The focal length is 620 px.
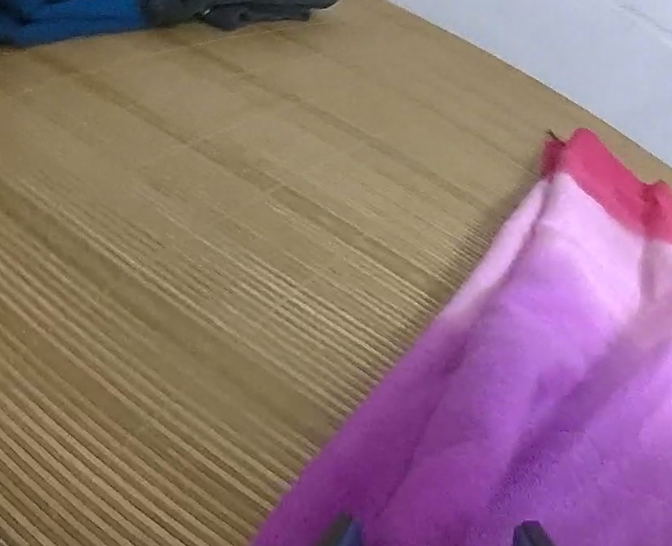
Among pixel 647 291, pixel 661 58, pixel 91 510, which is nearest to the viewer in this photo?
pixel 91 510

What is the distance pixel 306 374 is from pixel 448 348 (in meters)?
0.07

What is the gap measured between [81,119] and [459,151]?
282 mm

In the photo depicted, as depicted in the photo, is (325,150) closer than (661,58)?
Yes

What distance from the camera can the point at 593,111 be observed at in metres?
0.77

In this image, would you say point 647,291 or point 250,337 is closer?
point 250,337

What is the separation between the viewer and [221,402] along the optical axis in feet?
0.78

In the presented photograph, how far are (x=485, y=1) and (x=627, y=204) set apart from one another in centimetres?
42.8

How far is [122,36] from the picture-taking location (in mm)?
478

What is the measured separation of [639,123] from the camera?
0.74 m

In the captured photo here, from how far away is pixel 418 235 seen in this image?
14.47 inches

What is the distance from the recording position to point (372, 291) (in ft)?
1.03

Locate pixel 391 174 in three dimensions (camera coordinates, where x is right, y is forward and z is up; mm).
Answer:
(36, 414, 67)

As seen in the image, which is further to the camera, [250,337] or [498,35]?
[498,35]

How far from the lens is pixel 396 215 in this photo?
0.38m

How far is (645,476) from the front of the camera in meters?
0.25

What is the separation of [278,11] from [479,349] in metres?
0.45

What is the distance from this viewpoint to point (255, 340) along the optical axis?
10.55 inches

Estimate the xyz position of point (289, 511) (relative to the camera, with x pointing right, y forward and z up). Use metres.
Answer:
(-0.017, 0.201, -0.080)

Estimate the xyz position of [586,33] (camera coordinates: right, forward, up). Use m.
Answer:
(0.311, 0.728, 0.329)

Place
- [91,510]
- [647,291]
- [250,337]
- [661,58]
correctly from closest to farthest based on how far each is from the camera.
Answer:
[91,510]
[250,337]
[647,291]
[661,58]

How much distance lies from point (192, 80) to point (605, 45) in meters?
0.55

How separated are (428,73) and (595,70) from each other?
279mm
